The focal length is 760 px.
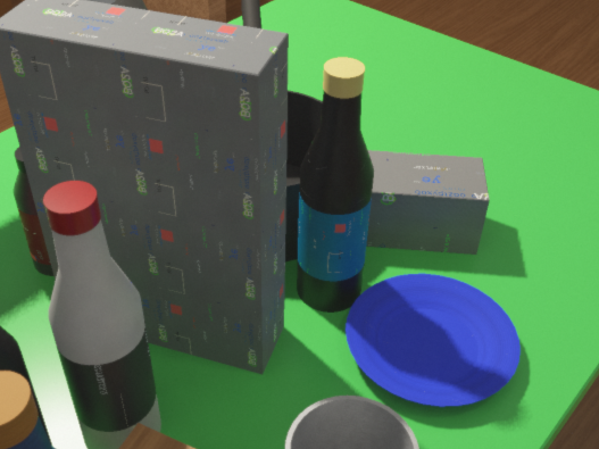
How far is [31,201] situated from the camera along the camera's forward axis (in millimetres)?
649

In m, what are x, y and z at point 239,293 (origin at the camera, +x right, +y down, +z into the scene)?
(-0.046, 0.053, 0.570)

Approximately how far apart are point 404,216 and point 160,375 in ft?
0.884

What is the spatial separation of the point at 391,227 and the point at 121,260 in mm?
269

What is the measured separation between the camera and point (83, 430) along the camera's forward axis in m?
0.549

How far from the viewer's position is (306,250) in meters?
0.646

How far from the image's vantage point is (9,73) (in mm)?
501

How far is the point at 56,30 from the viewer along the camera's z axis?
0.479 metres

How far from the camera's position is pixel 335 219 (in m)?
0.609

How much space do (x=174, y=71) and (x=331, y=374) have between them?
29.5 cm

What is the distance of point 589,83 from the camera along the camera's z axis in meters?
2.481

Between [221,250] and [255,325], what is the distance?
0.251ft

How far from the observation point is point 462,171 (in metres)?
0.730

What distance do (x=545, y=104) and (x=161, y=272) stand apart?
59.1 cm

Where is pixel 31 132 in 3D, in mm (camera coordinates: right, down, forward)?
(-190, -65, 530)

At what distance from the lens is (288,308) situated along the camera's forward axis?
68.4 centimetres

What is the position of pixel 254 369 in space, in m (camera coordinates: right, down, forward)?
(-0.038, 0.121, 0.625)
